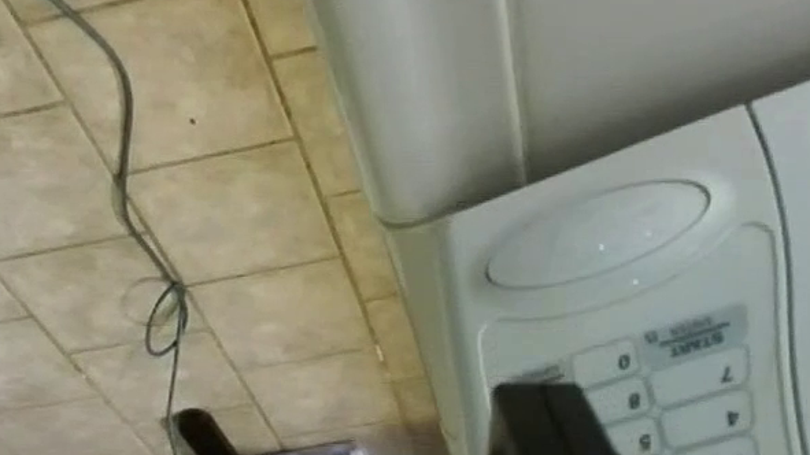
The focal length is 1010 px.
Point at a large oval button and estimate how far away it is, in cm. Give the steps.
Pixel: (600, 233)
Opposite edges: (487, 269), (707, 199)
Span in pixels = sqrt((707 - 487)^2 + (269 - 199)^2) = 231 px
Actual span: about 6.3 cm
Depth = focal length * actual span / span in pixels = 1010 * 6.3 / 231 = 27.5 cm
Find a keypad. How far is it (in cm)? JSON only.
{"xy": [705, 398], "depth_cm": 24.8}
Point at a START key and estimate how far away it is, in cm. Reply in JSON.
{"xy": [692, 337], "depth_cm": 25.6}
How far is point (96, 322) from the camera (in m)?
2.013
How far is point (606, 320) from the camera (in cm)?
27.0
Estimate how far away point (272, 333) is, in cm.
206.9
